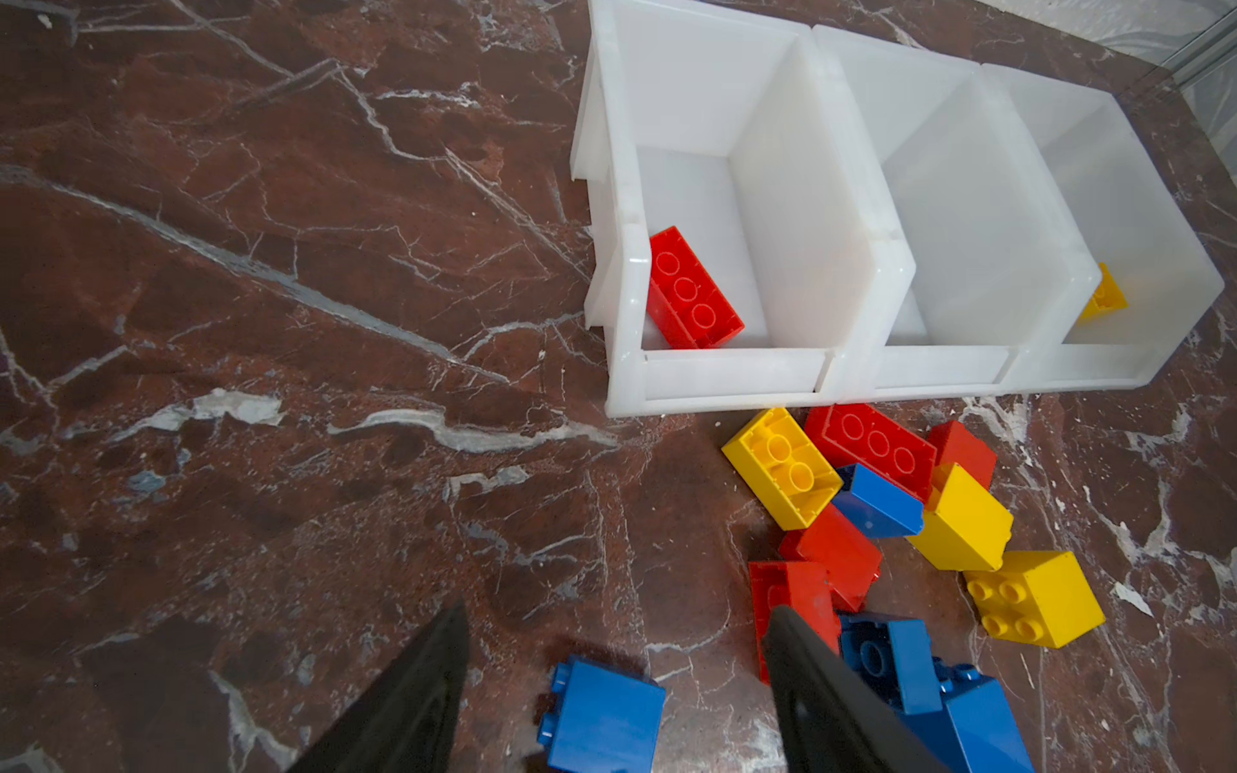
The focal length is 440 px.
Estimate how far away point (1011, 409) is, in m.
0.29
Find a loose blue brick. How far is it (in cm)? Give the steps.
Pixel: (603, 719)
Edge pixels: (549, 708), (657, 735)
Size in pixels = sqrt((657 - 549)^2 + (735 - 708)^2) = 111 px
Physical size: about 4.2 cm
Distance from the camera = focal length * physical size / size in pixels = 440 * 4.2 / 111 = 16.6 cm
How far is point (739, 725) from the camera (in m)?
0.19
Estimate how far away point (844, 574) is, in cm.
20.5
